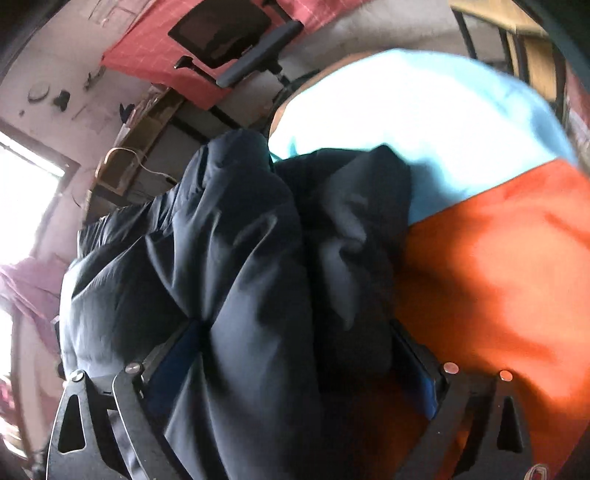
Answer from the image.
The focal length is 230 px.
The estimated depth of the point at (315, 67) from the camera is 1097 millimetres.
From the look of it, the point at (424, 407) is 60 millimetres from the camera.
The image puts the point at (384, 329) at a depth of 86 millimetres.
The distance between the lens and the point at (476, 272) is 85 millimetres.
The point at (165, 84) appears at a camera distance of 1004 millimetres.
The z-distance from the camera to the point at (445, 294) is 94 millimetres.
